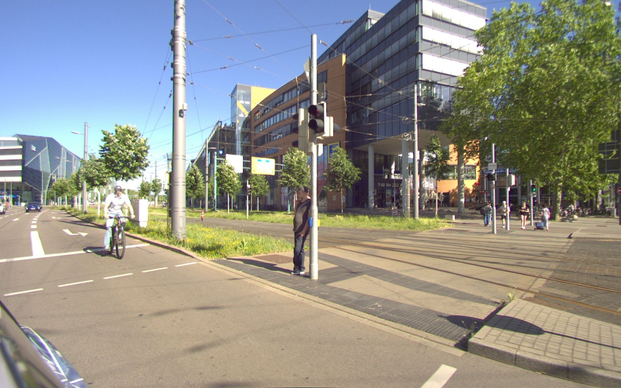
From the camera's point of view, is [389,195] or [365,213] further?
[389,195]

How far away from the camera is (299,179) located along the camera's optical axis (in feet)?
92.7

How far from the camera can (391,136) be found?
42.1 m

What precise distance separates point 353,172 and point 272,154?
2909 cm

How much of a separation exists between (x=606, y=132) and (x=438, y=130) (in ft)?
49.7

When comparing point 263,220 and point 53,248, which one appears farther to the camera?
point 263,220

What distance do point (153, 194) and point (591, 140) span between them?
6535 centimetres

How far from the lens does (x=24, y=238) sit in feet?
46.8

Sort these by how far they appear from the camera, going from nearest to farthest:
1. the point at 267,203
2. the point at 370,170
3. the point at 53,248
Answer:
1. the point at 53,248
2. the point at 370,170
3. the point at 267,203

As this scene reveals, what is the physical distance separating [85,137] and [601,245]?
41.9m

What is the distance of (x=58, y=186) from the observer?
63.3 meters

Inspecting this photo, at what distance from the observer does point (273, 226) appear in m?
23.0

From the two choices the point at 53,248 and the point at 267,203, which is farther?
the point at 267,203

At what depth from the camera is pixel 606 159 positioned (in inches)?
1059

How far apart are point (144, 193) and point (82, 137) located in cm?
3985

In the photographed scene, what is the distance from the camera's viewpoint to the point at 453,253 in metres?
10.6

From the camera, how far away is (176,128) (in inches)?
447

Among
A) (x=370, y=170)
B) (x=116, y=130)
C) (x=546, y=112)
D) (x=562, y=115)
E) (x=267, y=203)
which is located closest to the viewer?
(x=116, y=130)

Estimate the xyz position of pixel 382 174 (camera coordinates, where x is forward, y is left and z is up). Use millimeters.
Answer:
(52153, -12353, 2923)

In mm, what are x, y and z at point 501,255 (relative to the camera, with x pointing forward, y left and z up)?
(10160, -6178, -1905)

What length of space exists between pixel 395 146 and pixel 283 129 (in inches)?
868

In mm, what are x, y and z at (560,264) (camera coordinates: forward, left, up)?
(8658, -6833, -1854)

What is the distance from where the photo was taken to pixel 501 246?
480 inches
